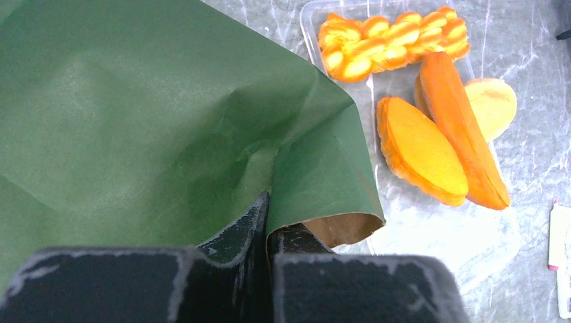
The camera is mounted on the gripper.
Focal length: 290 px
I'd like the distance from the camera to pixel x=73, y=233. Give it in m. 0.218 m
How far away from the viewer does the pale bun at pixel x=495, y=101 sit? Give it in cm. 34.1 cm
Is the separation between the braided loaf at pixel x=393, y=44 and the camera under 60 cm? Yes
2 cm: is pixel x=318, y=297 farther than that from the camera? Yes
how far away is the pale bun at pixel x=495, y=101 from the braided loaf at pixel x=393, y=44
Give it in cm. 14.1 cm
